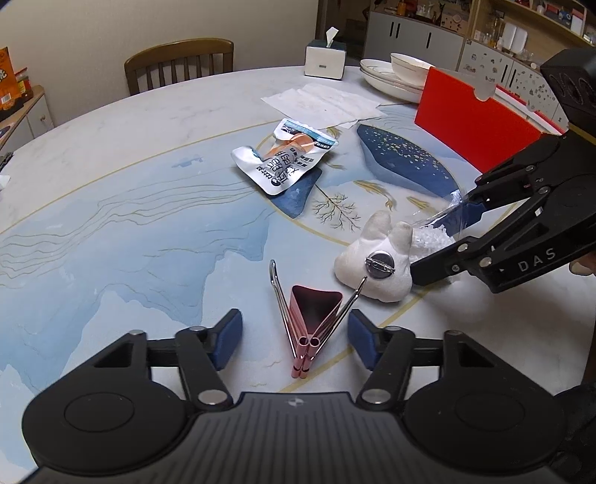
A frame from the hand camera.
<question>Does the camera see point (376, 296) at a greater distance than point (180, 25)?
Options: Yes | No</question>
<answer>No</answer>
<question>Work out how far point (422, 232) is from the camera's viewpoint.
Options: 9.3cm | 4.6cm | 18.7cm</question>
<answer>18.7cm</answer>
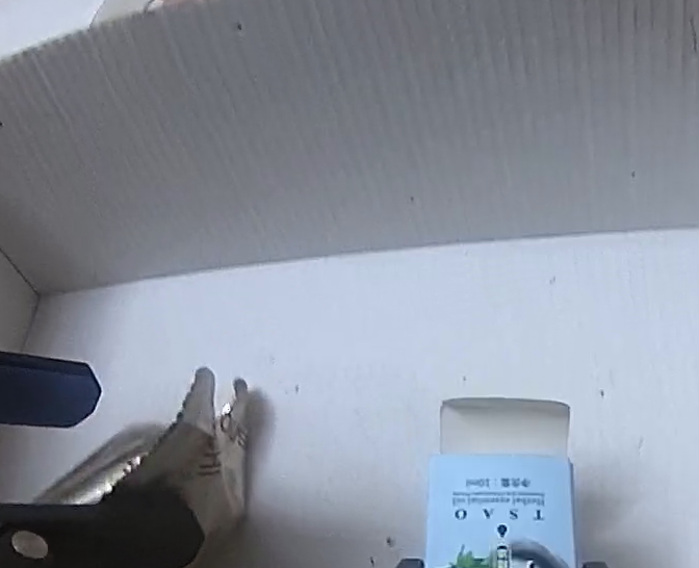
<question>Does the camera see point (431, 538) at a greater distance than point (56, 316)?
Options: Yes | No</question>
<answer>No</answer>
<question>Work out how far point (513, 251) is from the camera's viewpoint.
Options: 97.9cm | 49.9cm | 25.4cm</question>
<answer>25.4cm</answer>
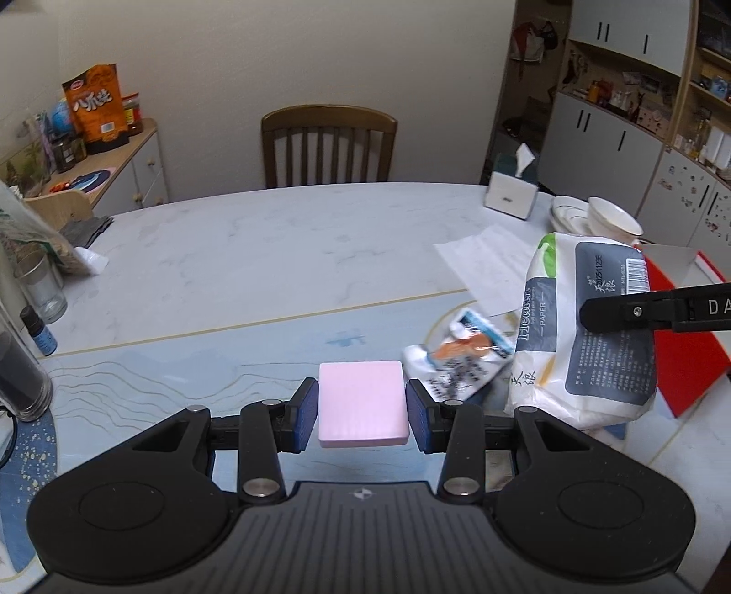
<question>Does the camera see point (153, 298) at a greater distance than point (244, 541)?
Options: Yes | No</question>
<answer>Yes</answer>
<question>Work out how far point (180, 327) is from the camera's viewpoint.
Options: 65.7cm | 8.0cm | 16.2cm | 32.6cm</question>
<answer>32.6cm</answer>
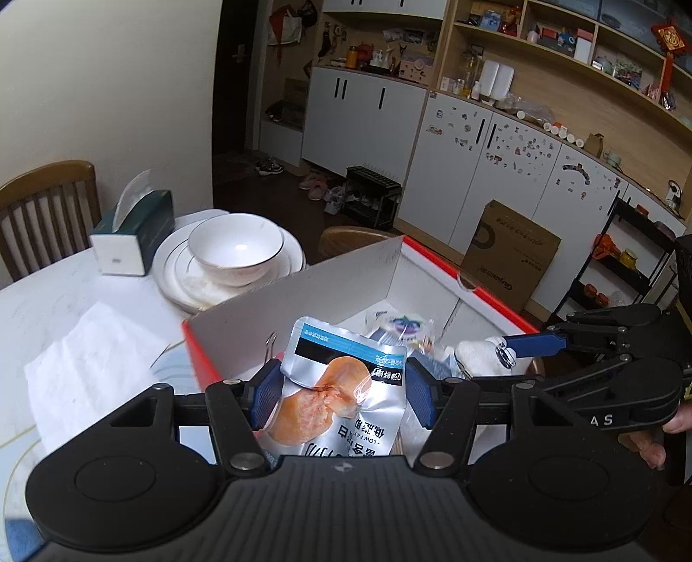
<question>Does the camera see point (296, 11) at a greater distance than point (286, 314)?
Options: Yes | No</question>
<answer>Yes</answer>
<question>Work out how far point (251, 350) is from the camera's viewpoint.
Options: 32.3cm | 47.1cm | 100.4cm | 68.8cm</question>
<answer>32.3cm</answer>
